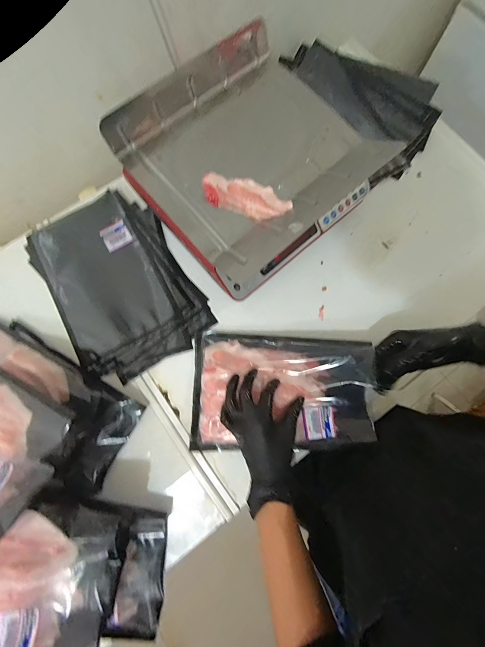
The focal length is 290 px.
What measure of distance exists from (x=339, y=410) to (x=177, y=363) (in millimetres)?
289

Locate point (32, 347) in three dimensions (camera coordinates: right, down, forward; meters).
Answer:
(-0.353, 0.041, 0.488)

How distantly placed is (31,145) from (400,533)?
90.3cm

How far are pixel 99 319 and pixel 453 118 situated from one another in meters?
1.325

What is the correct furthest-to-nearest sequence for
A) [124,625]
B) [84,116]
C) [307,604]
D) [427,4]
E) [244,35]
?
[427,4]
[84,116]
[244,35]
[124,625]
[307,604]

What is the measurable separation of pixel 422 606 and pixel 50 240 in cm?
82.6

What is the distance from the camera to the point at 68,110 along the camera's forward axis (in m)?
0.526

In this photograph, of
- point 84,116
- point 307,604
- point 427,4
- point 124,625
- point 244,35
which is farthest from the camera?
point 427,4

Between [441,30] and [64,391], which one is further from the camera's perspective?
[441,30]

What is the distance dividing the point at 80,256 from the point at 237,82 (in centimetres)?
43.0

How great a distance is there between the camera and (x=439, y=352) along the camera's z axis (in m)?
0.437

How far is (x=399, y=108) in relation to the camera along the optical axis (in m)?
0.588

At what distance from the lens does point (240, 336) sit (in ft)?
1.718

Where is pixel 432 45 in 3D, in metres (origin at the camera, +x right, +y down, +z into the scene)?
(0.608, -0.890, 0.918)

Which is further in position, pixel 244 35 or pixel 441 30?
pixel 441 30

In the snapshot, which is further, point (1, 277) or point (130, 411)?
point (1, 277)

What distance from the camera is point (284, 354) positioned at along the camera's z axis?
50.5cm

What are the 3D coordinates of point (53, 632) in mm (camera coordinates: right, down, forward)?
(-236, 385, 366)

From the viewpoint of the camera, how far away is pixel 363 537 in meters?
0.431

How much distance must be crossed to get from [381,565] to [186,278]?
539 mm

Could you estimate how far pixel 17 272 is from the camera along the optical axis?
55.1 centimetres

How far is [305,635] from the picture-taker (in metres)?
0.341

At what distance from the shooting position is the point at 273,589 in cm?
36.5
